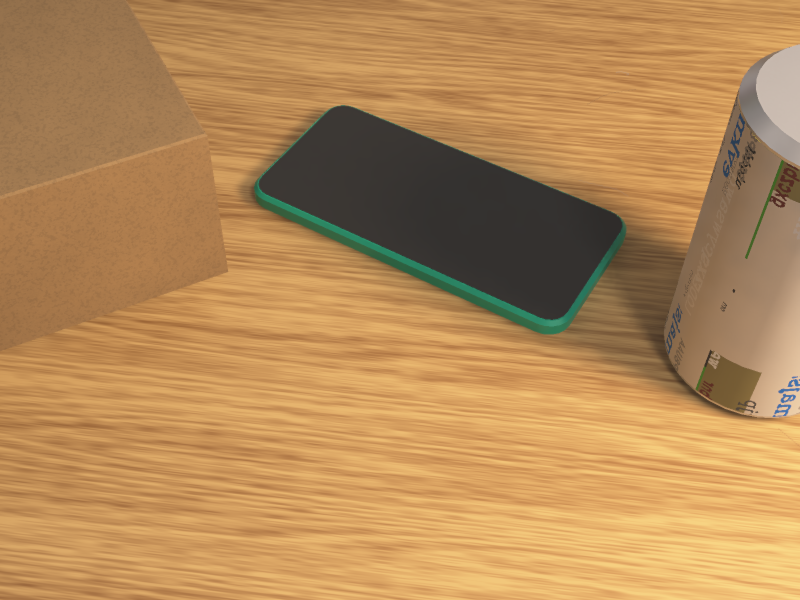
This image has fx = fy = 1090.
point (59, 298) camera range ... 405 mm.
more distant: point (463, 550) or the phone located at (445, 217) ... The phone located at (445, 217).
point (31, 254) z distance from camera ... 384 mm.
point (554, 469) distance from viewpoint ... 381 mm.
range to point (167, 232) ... 408 mm.
